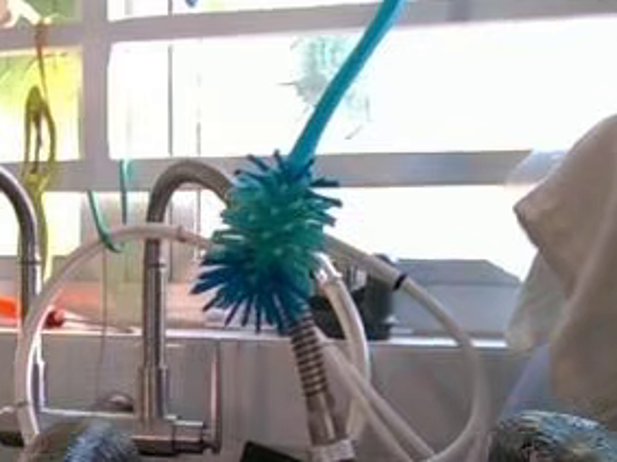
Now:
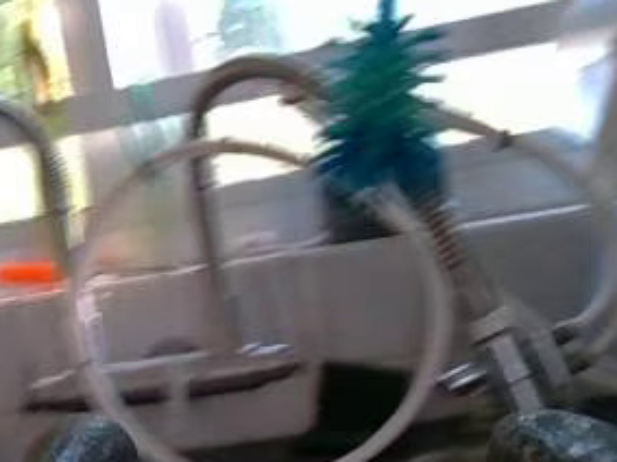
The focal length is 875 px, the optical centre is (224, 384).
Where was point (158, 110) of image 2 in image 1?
[142, 183]
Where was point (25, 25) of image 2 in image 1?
[34, 89]
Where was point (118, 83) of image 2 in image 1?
[114, 154]
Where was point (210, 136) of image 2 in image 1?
[166, 221]
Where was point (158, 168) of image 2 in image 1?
[115, 242]
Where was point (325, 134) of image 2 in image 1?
[212, 257]
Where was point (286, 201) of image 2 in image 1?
hidden
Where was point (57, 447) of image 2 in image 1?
on the gripper
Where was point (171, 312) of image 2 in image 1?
[116, 369]
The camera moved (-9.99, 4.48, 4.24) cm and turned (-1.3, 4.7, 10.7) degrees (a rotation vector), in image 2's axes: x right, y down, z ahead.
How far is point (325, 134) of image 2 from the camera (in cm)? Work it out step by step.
Same point in image 1: (212, 257)
Lens distortion: small
Corrected for the turn = (212, 257) rotated by (1.3, -4.7, -10.7) degrees = (115, 247)
Parallax in x = 115 − 325 = -210 px
Pixels from centre = 115 − 224 = -109 px
Depth = (focal length × move right − pixels from centre × move ahead) / parallax = (875 × (-9.99) − (-109) × 4.24) / (-210) = (-8741.25 − (-462.16)) / (-210) = -8279.09 / (-210) = 39.4 cm
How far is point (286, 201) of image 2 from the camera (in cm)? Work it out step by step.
Same point in image 1: hidden, so can't triangulate
Depth by eye ≈ 61.3 cm
